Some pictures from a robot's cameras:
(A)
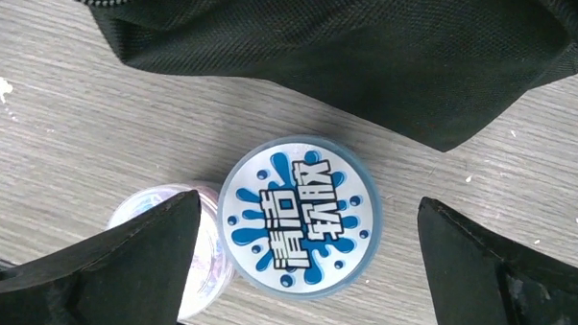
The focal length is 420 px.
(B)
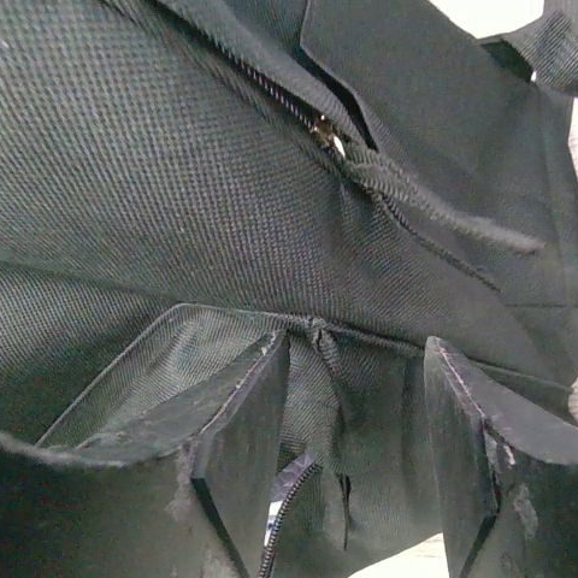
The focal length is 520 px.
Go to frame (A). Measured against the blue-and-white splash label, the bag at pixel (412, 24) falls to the right in the image.
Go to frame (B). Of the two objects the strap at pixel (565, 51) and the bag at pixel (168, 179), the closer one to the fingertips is the bag.
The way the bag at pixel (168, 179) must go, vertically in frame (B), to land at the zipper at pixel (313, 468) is down.
